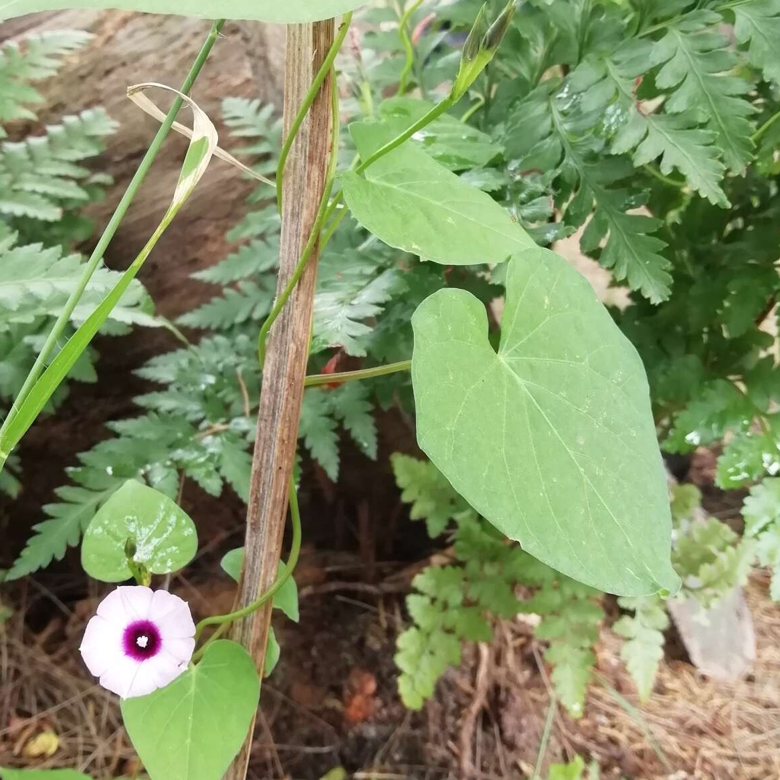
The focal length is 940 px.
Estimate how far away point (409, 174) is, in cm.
18.3
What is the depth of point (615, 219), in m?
0.268
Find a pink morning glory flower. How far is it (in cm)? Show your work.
Location: (139, 641)
Opposite edges: (92, 672), (186, 607)
Size in pixels = sqrt((186 - 92)**2 + (672 - 607)**2) = 114 px
Physical size ~ 2.2 cm
Depth = focal length * physical size / size in pixels = 940 * 2.2 / 114 = 18.1 cm
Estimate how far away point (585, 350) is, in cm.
17.5
